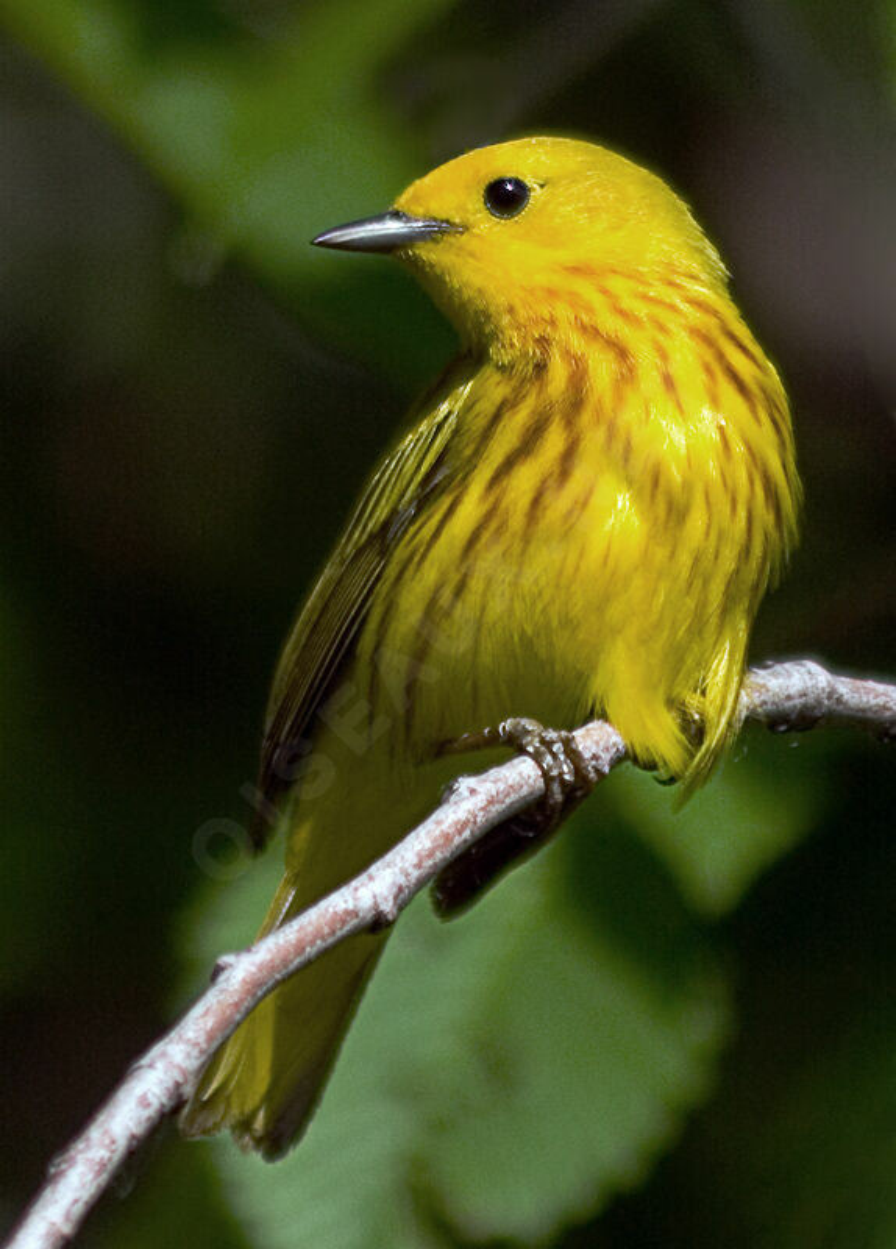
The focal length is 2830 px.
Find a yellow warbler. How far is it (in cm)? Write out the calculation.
Position in the image: (520, 545)
Edge pixels: (255, 1146), (668, 194)
Span in pixels = √((668 − 255)² + (1146 − 194)²) = 1038 px
Actual span ≈ 9.6 cm
Depth = focal length × actual span / span in pixels = 2830 × 9.6 / 1038 = 26.2 cm
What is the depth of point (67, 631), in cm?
29.1
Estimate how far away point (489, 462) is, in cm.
25.9
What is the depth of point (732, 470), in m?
0.257
